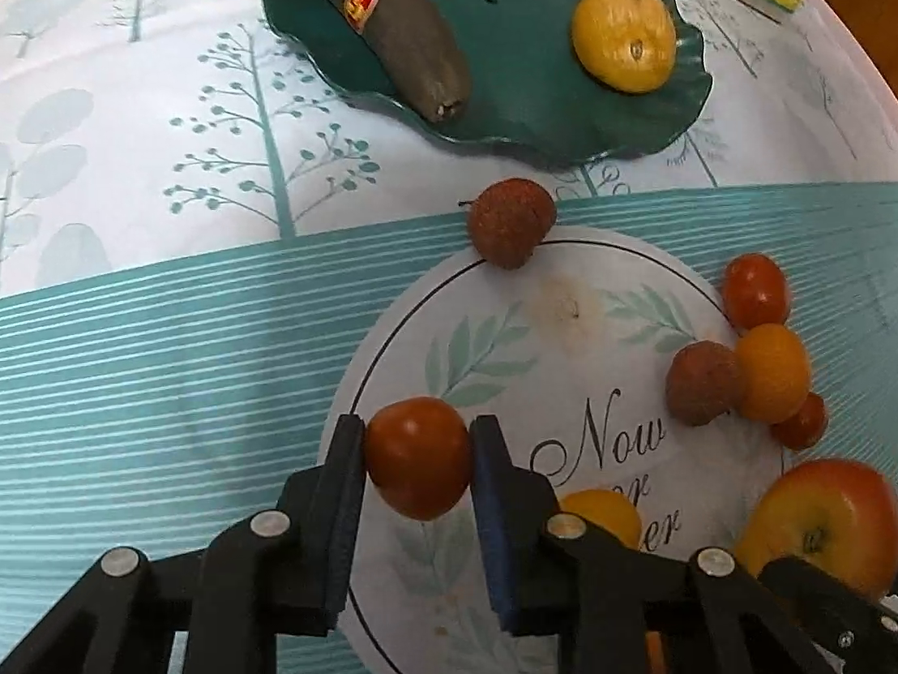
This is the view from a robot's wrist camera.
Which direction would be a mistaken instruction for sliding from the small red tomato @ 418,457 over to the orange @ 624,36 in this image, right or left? left
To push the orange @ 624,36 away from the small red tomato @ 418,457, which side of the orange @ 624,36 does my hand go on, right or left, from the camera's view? left
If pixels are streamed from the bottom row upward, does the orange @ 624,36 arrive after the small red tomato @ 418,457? yes
